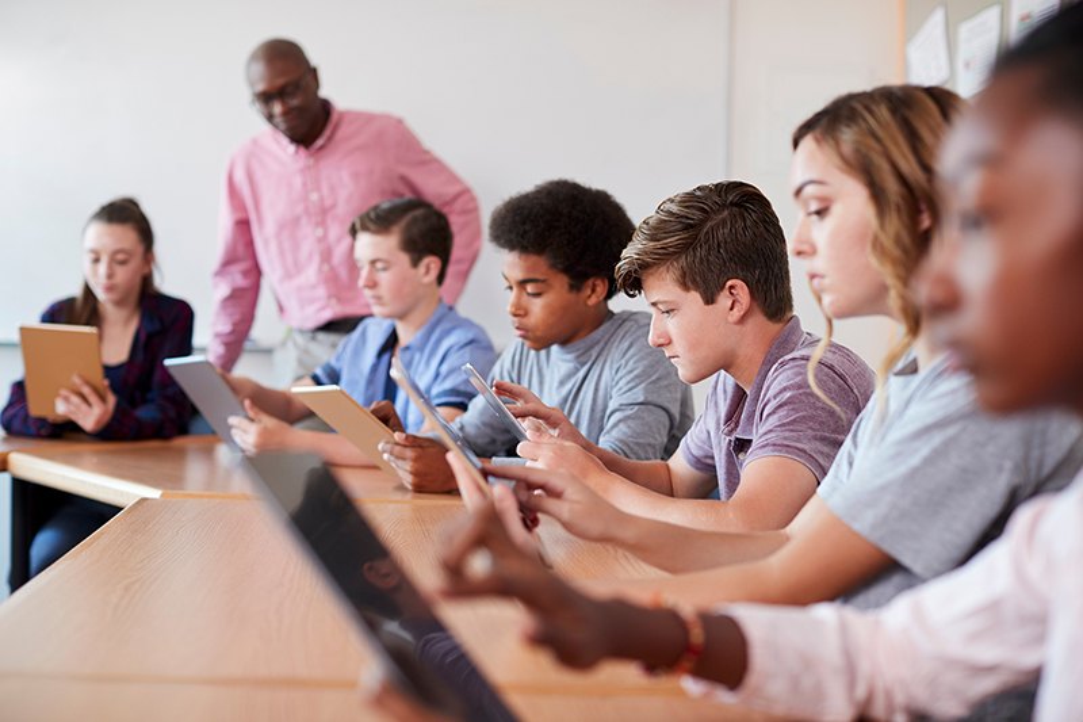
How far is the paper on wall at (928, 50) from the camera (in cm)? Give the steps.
Opposite edges: (938, 5), (943, 85)
Actual span ~ 23.7 cm
Span in pixels = sqrt((943 - 938)**2 + (85 - 5)**2) = 80 px
Focal length ~ 1190 px
Depth = focal length * actual span / span in pixels = 1190 * 23.7 / 80 = 352.5 cm
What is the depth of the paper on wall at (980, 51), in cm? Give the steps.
Opposite edges: (980, 11), (974, 94)
Actual span ~ 21.9 cm
Span in pixels = sqrt((980 - 974)**2 + (94 - 11)**2) = 83 px
Depth = focal length * actual span / span in pixels = 1190 * 21.9 / 83 = 314.0 cm
